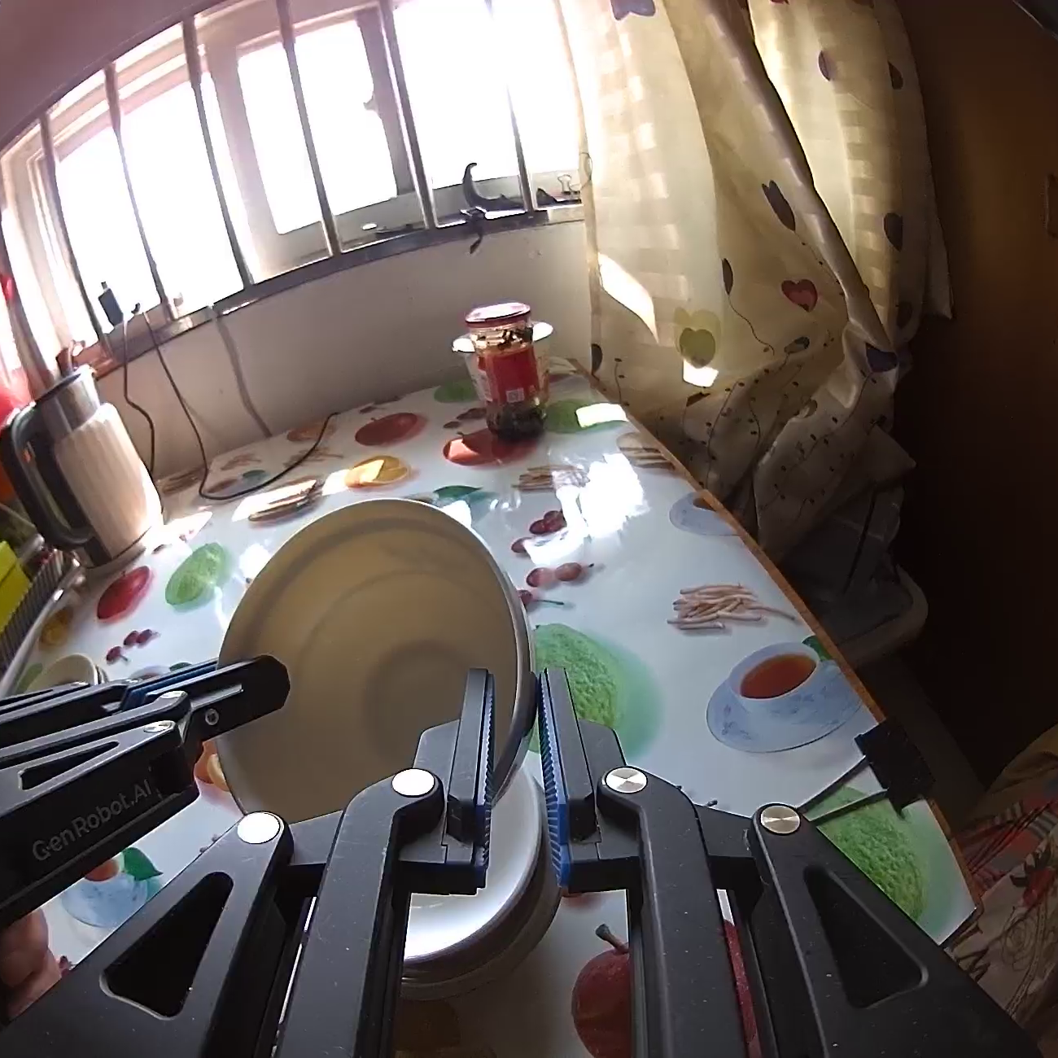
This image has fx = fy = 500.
Moving the red-lidded jar toward the kettle: is that a move to the left or to the right in this view?
(A) left
(B) right
(A)
Would the robot find the red-lidded jar narrow enough for its fingers, which open to 0.04 metres?
(A) No
(B) Yes
(A)
Moving the kettle toward the red-lidded jar: up or down, as seen in the picture?
(A) up
(B) down
(A)
